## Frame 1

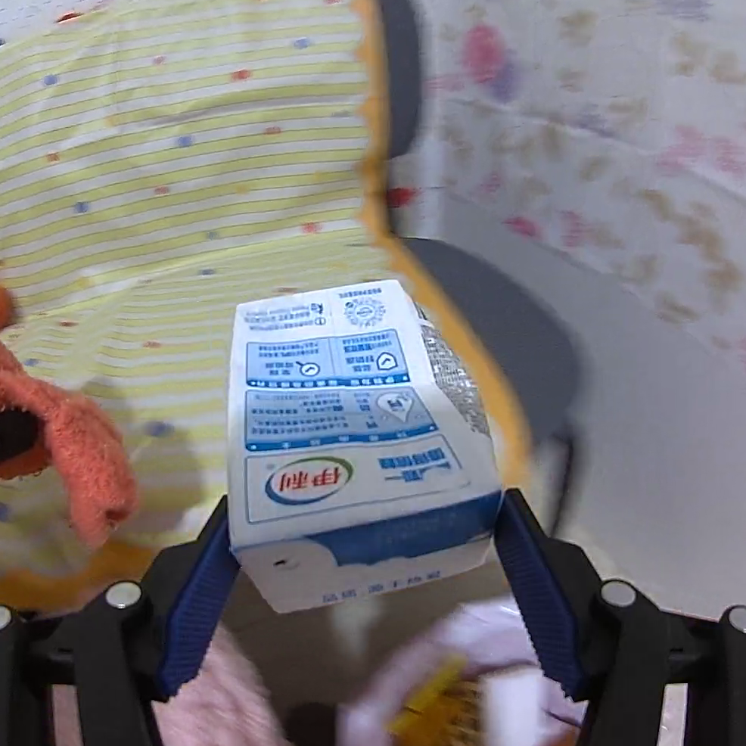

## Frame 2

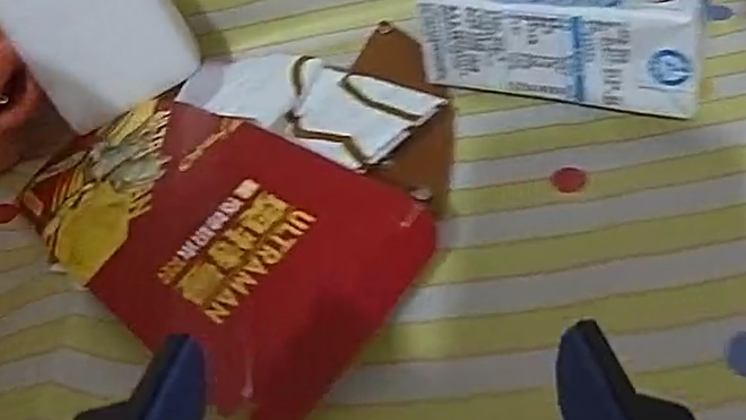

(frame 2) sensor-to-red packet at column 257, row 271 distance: 197 mm
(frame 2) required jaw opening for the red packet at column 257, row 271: 80 mm
